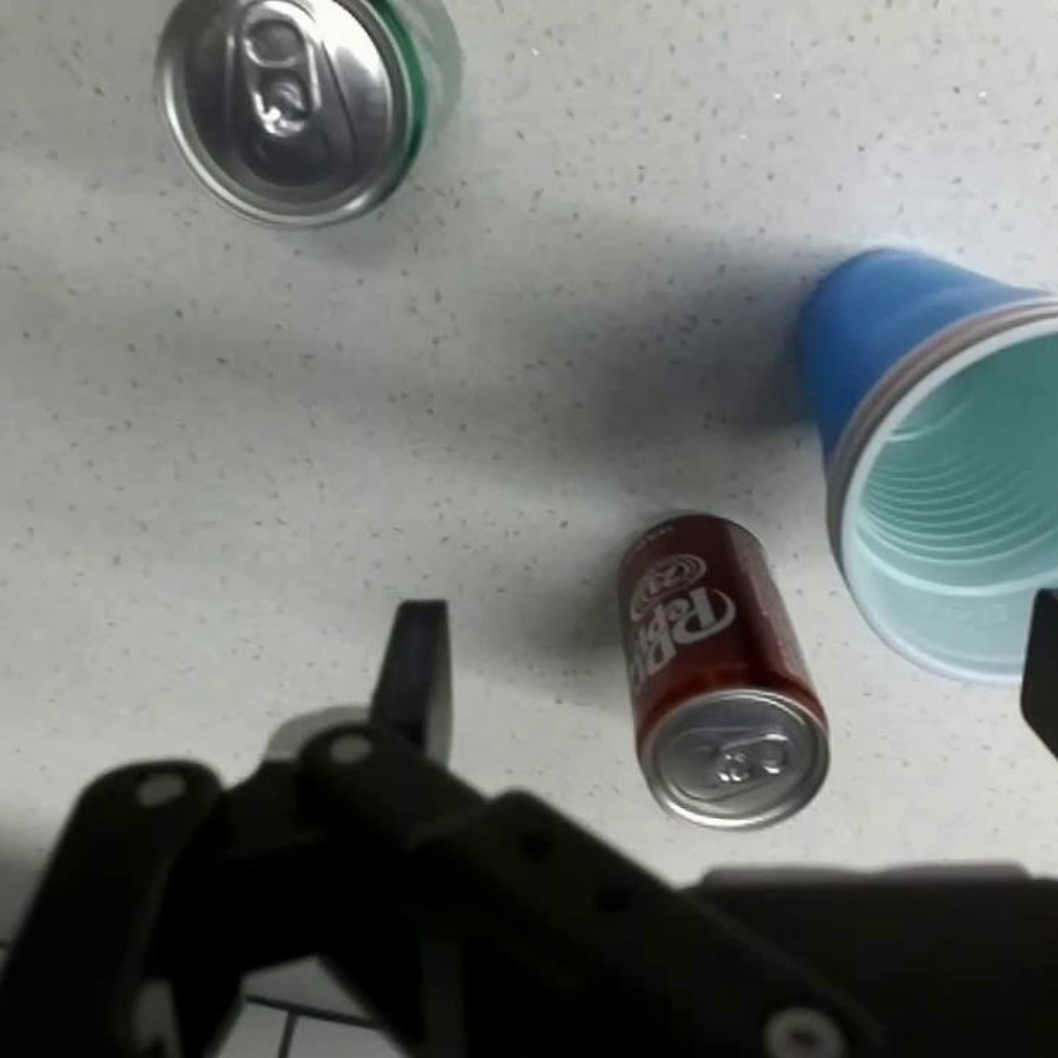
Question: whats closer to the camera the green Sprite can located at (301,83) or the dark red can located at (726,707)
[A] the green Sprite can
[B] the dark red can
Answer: A

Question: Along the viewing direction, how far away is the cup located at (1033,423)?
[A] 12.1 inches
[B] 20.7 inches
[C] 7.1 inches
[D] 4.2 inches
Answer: A

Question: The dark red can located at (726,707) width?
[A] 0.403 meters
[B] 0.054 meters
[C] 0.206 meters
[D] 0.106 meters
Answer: B

